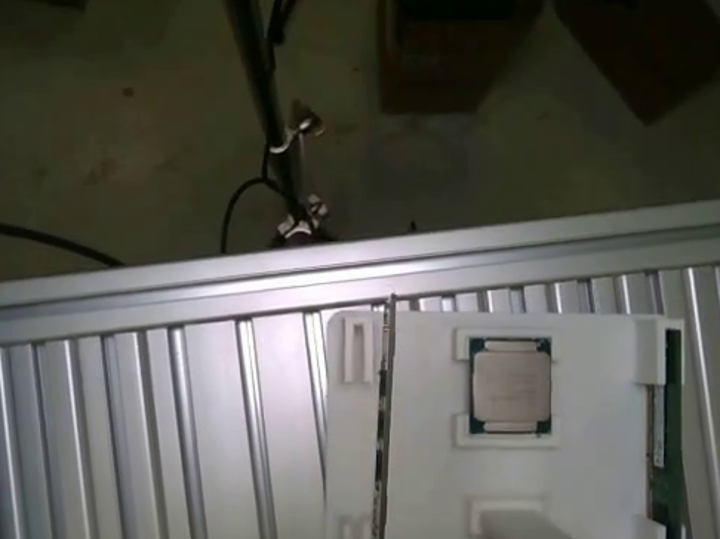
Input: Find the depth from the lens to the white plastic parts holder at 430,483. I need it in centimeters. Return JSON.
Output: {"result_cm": 32.7}
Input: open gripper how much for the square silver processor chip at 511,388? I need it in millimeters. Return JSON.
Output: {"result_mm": 44}
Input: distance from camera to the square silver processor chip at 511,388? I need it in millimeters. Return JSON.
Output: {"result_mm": 316}
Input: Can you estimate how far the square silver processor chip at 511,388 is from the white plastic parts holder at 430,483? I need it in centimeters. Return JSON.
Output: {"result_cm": 6.9}
